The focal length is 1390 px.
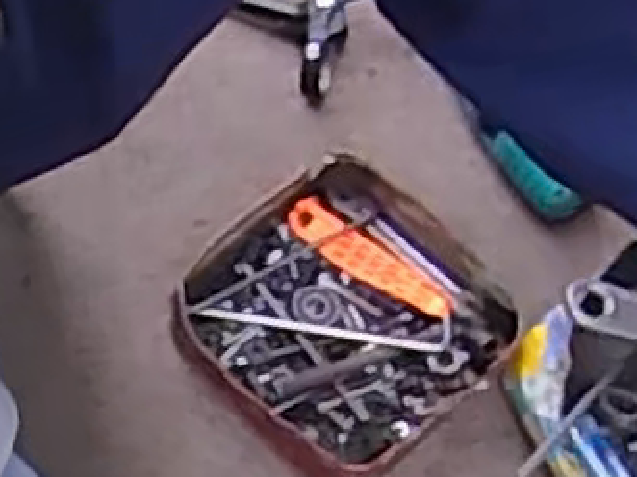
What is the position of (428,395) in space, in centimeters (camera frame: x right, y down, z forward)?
(6.5, 9.3, 83.3)

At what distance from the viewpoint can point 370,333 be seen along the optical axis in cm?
84.0

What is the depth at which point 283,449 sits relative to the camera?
2.613 ft

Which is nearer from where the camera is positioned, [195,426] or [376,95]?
[195,426]

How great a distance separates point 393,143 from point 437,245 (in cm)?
10.0

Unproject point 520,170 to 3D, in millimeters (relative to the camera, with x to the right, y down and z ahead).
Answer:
(129, -44, 906)

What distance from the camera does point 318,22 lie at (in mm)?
913

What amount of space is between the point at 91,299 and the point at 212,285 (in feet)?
0.26

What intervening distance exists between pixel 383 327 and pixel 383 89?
0.18m

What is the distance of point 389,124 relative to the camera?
93.2cm

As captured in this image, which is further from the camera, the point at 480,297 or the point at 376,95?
the point at 376,95

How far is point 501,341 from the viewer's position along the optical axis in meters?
0.83

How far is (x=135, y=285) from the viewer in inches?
33.80

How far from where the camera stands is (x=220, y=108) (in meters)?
0.89

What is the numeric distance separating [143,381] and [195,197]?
12.3cm

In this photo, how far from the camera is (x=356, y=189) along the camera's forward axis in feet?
2.87

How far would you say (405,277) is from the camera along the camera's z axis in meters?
0.85

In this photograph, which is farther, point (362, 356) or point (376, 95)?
point (376, 95)

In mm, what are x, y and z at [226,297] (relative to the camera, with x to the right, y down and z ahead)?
(-56, 35, 837)

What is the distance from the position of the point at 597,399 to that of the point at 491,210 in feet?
0.57

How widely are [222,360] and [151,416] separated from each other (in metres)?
0.06
